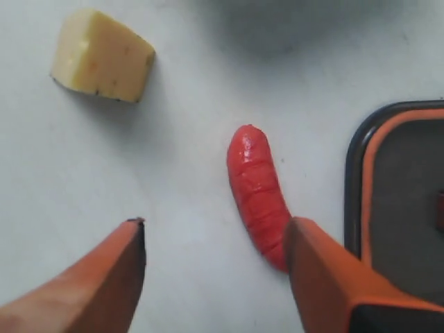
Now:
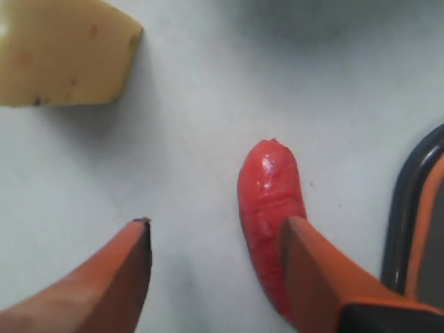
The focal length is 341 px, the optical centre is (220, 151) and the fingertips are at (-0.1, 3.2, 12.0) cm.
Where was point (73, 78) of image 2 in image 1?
[115, 80]
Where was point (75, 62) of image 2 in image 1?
[117, 69]
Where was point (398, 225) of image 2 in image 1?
[351, 189]
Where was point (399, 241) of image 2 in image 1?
[353, 202]
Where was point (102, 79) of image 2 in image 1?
[130, 83]
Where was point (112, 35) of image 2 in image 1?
[137, 53]
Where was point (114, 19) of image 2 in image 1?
[138, 43]
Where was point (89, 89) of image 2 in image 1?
[123, 89]
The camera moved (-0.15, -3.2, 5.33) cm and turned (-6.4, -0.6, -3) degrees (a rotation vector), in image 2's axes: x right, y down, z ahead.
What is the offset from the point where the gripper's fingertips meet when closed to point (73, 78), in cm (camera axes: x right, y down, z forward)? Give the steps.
Match in image 1: (115, 80)
Lens distortion: small
With the camera's turn undone = (115, 80) rotated by (6.4, 0.6, 3) degrees = (121, 34)
Parallax in x = 121 - 73 = 48 px
Pixels from centre = 121 - 220 = -99 px
Depth = (focal length · move right - pixels from centre · move ahead) / parallax = (341 · (-0.15) - (-99) · 5.33) / 48 = (-51.15 - (-527.67)) / 48 = 476.52 / 48 = 9.9 cm
Right of the camera = (x - centre x) · depth / focal length = (73 - 220) · 9.9 / 341 = -4.3 cm
Down from the camera = (y - centre y) · depth / focal length = (78 - 151) · 9.9 / 341 = -2.1 cm
Offset = (right, down, depth) - fingertips = (-4.3, -2.1, 9.9) - (-0.1, 3.2, 12.0) = (-4.2, -5.3, -2.1) cm
If I closed now, would that point be between the fingertips? no
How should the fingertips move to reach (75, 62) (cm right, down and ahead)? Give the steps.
Match in image 1: (117, 69)
Lens distortion: small
With the camera's turn undone = (117, 69) rotated by (6.4, 0.6, 3) degrees = (123, 22)
Parallax in x = 123 - 75 = 48 px
Pixels from centre = 123 - 220 = -97 px
Depth = (focal length · move right - pixels from centre · move ahead) / parallax = (341 · (-0.15) - (-97) · 5.33) / 48 = (-51.15 - (-517.01)) / 48 = 465.86 / 48 = 9.7 cm
Right of the camera = (x - centre x) · depth / focal length = (75 - 220) · 9.7 / 341 = -4.1 cm
Down from the camera = (y - centre y) · depth / focal length = (62 - 151) · 9.7 / 341 = -2.5 cm
Offset = (right, down, depth) - fingertips = (-4.1, -2.5, 9.7) - (-0.1, 3.2, 12.0) = (-4.0, -5.7, -2.3) cm
If I closed now, would that point be between the fingertips? no
